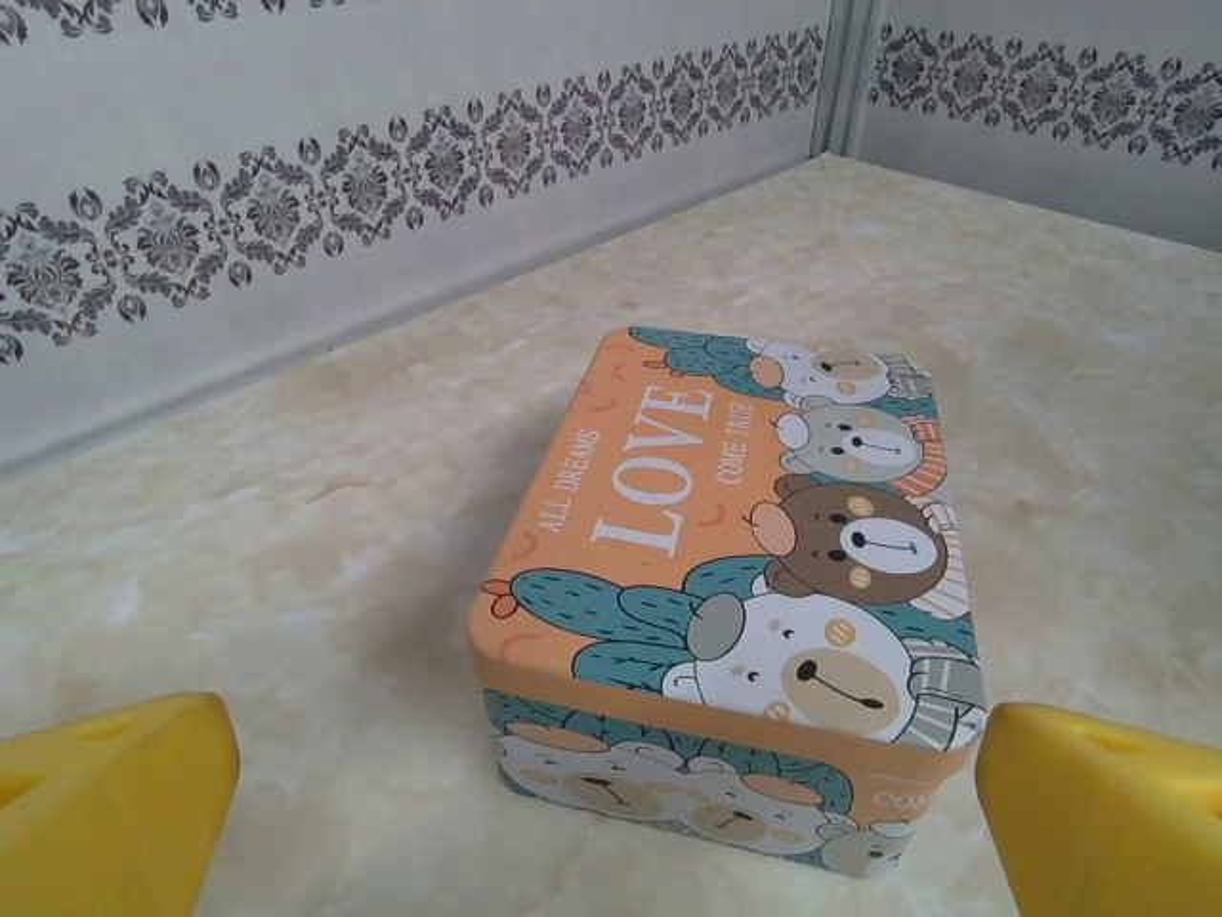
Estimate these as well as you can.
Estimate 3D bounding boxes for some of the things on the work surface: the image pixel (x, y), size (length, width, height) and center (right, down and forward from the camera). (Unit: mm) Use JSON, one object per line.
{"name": "orange tin box", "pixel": [726, 600], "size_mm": [167, 125, 73], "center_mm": [41, 35, 260]}

